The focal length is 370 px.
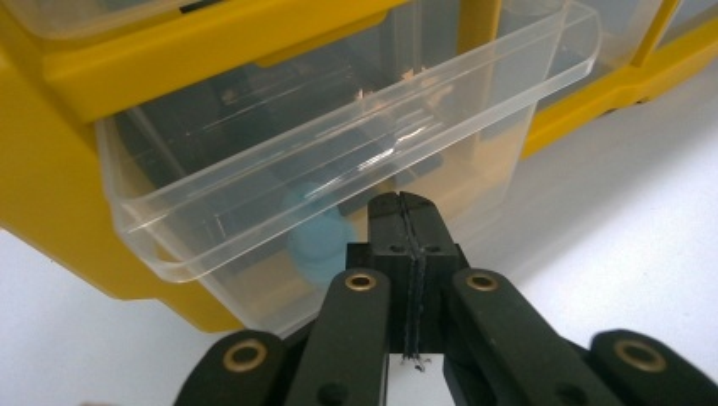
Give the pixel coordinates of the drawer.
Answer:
(339, 159)

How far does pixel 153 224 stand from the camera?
7.6cm

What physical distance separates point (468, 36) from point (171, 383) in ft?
0.58

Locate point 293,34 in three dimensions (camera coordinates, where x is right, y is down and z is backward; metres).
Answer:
(-0.016, -0.040, -0.086)

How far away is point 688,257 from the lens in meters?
0.16

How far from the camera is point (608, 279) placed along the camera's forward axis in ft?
0.51

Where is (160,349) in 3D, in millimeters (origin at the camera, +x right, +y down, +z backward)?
(-86, 63, -157)

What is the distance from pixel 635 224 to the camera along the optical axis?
170mm

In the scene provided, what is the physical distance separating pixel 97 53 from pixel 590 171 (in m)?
0.21

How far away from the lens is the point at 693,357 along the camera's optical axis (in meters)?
0.13

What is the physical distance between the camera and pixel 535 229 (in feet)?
0.57

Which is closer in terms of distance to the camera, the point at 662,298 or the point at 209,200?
the point at 209,200

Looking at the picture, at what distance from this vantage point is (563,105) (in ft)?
0.62

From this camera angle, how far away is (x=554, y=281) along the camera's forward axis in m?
0.16

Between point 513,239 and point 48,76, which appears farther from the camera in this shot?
point 513,239

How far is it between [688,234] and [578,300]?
0.212 feet

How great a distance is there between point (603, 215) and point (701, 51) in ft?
0.41

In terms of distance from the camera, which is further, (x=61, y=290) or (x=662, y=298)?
(x=61, y=290)
